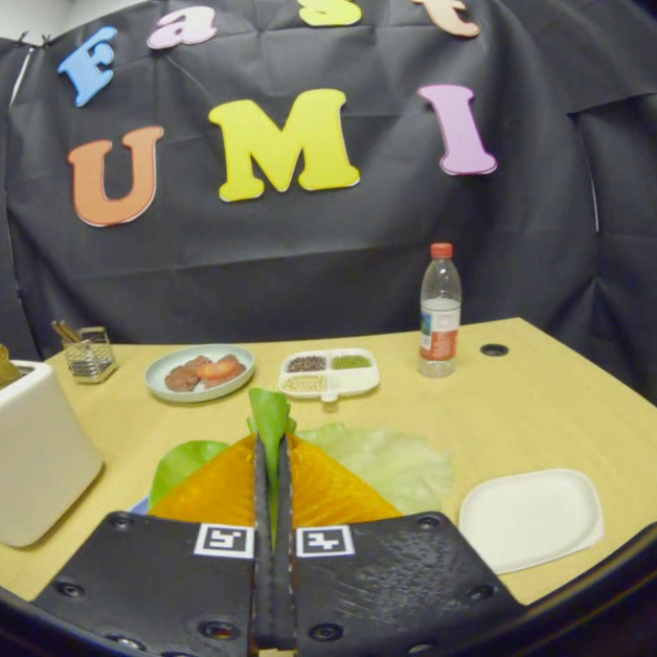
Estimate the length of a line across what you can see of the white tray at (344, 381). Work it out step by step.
True size ≈ 16.2 cm
Edge pixels: (278, 375), (379, 375)
Size in the image = 379 - 278 = 101 px
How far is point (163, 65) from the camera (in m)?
0.74
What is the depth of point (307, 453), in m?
0.12
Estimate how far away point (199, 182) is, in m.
0.80
